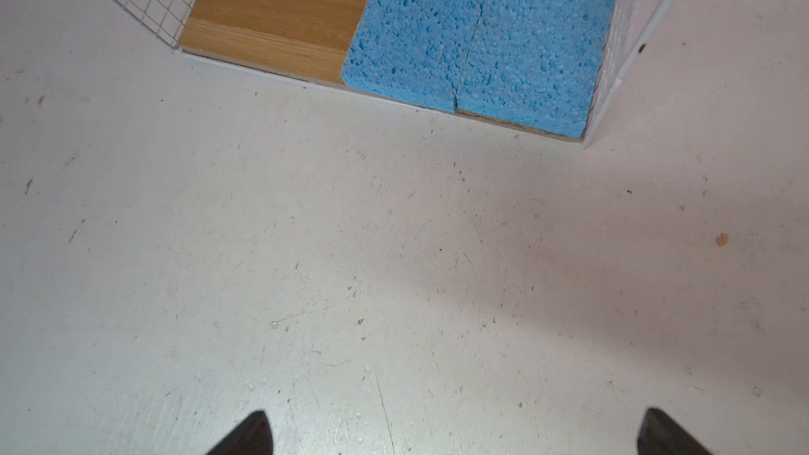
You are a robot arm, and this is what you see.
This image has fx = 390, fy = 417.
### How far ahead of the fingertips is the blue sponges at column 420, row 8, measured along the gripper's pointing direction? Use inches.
The blue sponges at column 420, row 8 is 8.4 inches ahead.

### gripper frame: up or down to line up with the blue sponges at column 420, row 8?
It's up.

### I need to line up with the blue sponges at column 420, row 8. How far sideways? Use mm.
Around 14 millimeters to the left.

